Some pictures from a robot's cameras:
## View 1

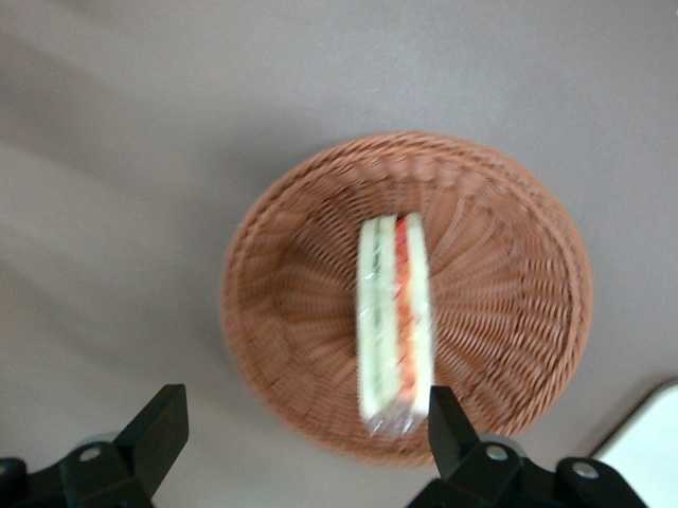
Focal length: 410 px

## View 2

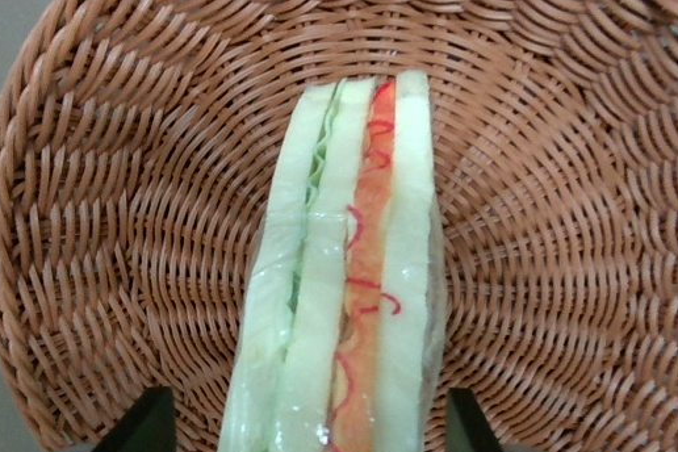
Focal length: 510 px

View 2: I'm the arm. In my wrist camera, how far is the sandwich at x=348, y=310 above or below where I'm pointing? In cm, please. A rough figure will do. up: 4 cm
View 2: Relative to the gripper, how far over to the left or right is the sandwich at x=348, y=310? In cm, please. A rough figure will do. right: 1 cm
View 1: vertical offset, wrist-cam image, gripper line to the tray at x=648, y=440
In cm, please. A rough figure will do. down: 17 cm
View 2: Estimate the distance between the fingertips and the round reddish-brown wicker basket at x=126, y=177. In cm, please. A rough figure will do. approximately 12 cm
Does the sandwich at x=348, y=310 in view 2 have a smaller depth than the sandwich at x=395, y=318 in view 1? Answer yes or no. yes
